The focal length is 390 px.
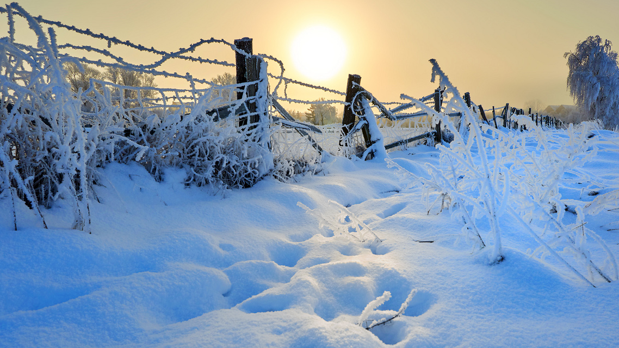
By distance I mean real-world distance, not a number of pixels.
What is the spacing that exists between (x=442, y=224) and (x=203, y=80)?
203 centimetres

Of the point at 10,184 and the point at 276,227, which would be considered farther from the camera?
the point at 276,227

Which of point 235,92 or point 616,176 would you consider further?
point 235,92

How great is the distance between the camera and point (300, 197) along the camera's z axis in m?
2.80

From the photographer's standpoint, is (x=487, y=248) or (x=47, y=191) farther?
(x=47, y=191)

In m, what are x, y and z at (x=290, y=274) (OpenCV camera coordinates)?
(-0.07, 0.41, 1.56)

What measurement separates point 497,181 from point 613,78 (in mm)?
34547

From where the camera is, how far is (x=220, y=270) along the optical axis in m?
1.55

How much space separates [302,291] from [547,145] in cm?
122

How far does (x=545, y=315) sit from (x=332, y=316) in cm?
61

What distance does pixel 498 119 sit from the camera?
13761 millimetres

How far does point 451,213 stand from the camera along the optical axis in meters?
2.22

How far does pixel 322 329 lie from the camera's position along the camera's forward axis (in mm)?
1013

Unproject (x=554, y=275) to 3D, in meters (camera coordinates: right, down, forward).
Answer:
(0.80, 0.33, 1.19)

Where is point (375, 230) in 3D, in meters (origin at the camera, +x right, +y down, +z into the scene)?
(0.37, 0.31, 2.10)

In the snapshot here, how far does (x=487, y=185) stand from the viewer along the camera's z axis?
56.1 inches

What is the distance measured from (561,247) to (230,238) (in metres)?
1.49

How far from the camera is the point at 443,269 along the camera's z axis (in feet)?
4.54

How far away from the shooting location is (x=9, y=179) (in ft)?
5.47

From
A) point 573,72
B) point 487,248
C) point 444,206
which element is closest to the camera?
point 487,248

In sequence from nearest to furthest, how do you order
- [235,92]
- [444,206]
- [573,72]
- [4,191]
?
[4,191], [444,206], [235,92], [573,72]

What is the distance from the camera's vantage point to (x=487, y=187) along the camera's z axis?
4.68 ft

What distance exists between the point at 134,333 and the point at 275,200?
164cm
